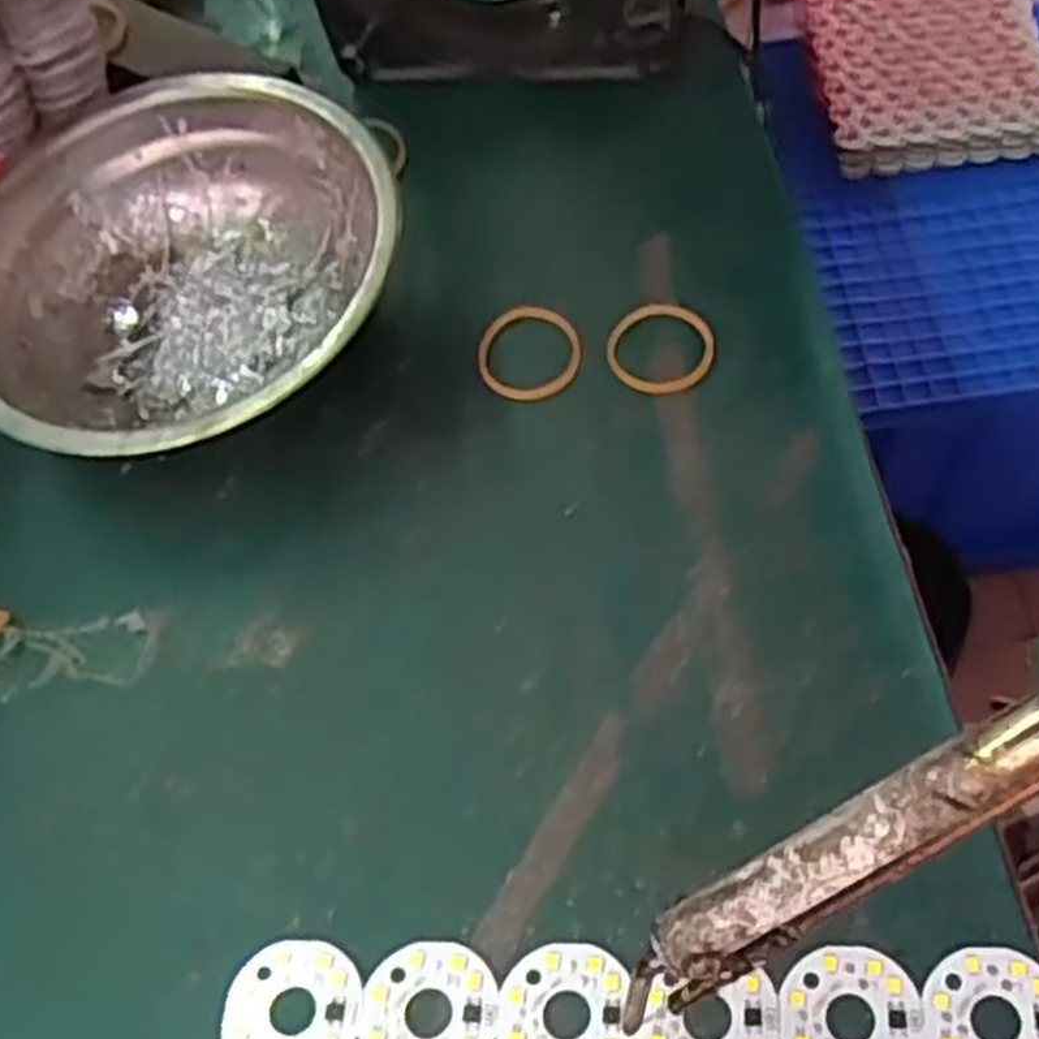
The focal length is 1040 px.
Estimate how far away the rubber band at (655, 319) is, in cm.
30.9
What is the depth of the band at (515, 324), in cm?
31.1
